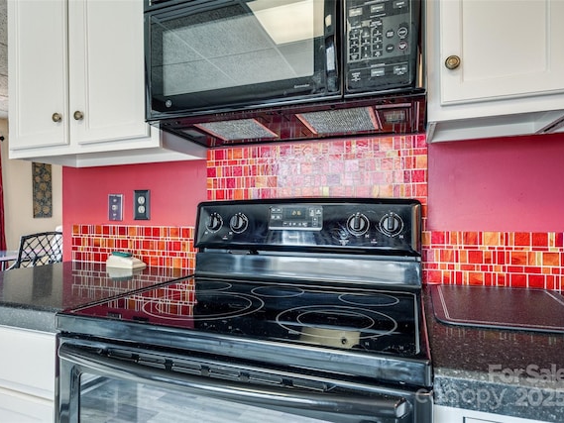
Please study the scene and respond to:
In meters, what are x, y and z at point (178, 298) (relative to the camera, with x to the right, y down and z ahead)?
(-0.29, 0.24, 1.04)

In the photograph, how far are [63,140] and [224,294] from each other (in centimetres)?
86

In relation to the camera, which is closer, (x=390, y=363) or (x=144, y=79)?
(x=390, y=363)

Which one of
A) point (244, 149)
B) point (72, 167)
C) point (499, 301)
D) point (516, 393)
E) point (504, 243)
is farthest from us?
point (72, 167)

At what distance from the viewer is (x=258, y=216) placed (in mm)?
1311

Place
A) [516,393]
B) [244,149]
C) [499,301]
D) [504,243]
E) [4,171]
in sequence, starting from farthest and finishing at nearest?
[4,171]
[244,149]
[504,243]
[499,301]
[516,393]

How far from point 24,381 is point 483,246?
4.46 ft

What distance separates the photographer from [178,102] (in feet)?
3.69

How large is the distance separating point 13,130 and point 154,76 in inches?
28.7

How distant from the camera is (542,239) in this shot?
3.74 ft

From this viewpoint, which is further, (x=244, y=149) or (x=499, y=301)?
(x=244, y=149)

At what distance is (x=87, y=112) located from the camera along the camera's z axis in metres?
1.33

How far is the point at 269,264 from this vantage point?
129cm

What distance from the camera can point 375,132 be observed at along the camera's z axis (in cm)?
127

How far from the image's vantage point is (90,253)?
5.70ft

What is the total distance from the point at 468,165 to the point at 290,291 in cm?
69

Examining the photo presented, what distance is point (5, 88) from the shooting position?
3.59 metres

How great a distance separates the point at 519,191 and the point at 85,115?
1.46 metres

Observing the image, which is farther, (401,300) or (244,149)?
(244,149)

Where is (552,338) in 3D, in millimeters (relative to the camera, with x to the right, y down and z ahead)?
(506, 238, 718)

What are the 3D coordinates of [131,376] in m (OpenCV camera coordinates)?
(-0.30, 0.33, 0.75)

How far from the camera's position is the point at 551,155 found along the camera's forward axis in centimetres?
114

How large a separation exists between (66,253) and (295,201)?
121cm
